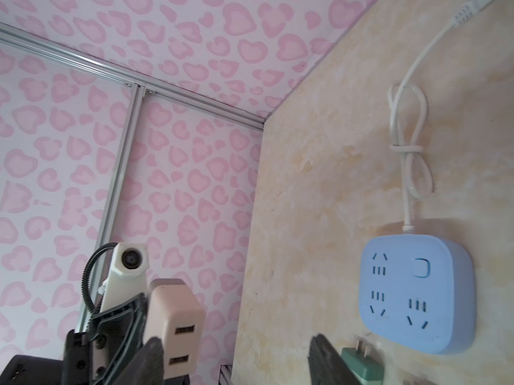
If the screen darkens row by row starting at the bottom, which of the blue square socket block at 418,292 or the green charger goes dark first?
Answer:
the green charger
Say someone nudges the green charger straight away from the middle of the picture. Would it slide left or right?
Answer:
right
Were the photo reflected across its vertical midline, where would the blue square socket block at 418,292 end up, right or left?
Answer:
left
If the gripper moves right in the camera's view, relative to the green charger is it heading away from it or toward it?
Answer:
toward it
